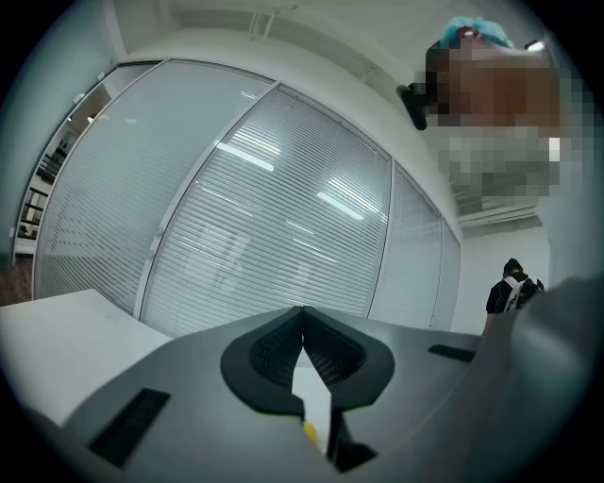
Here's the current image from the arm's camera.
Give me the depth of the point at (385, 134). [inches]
Estimated at 41.4 inches.
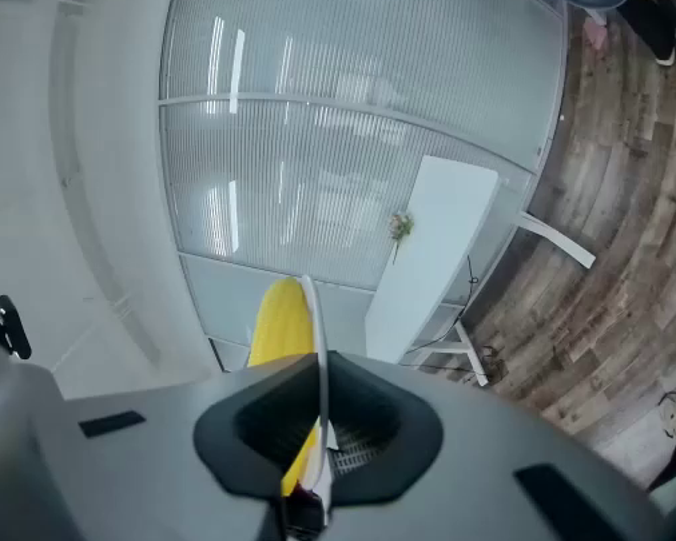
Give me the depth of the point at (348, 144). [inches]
Estimated at 35.8 inches.
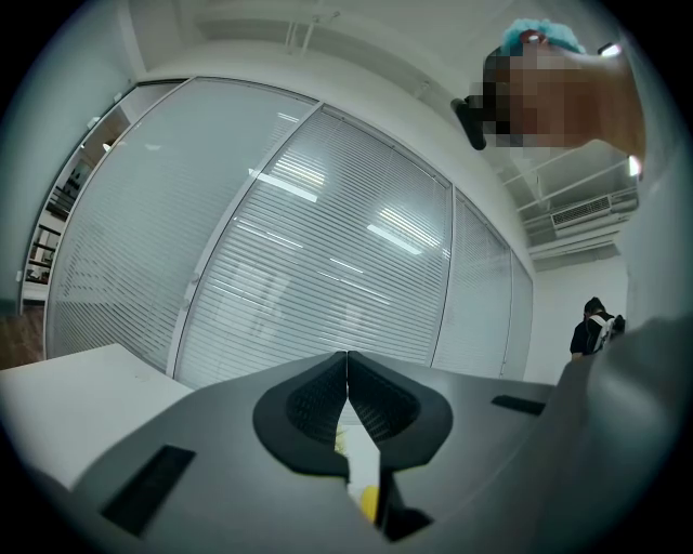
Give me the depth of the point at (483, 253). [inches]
Estimated at 42.1 inches.
